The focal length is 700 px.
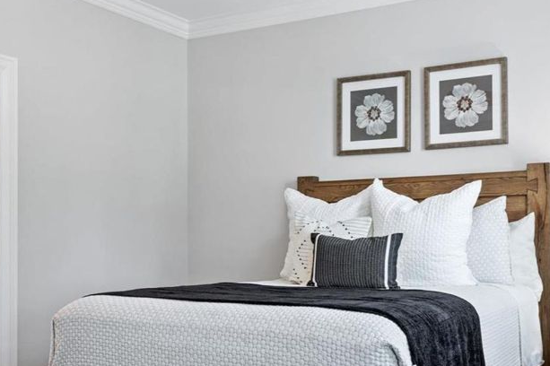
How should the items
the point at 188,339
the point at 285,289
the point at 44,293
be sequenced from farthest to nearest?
the point at 44,293 > the point at 285,289 > the point at 188,339

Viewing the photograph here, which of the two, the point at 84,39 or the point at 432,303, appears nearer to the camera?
the point at 432,303

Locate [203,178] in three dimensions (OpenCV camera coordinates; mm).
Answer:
(-506, -29, 5026)

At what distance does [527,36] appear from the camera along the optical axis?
153 inches

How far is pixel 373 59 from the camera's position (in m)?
4.42

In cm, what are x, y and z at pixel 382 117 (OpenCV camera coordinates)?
(67, -40, 434)

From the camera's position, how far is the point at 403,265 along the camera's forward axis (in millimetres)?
3349

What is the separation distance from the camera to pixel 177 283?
492 cm

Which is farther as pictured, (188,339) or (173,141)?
(173,141)

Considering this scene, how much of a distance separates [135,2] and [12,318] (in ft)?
7.04

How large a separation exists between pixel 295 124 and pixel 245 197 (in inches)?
24.1

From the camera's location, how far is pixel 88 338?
2.55m

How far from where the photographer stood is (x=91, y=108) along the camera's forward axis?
4.38 meters

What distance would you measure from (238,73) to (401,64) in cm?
121

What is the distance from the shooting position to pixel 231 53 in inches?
197

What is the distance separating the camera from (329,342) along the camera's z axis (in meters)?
2.03

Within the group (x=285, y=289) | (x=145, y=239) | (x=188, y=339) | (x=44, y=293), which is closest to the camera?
(x=188, y=339)

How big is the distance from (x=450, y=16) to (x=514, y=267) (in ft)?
5.08

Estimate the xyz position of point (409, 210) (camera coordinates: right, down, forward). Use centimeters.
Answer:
(70, 14, 359)

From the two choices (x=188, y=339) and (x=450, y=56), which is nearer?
(x=188, y=339)

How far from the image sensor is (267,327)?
2.17 metres

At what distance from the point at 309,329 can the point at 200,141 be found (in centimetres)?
314

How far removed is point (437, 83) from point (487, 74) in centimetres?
30
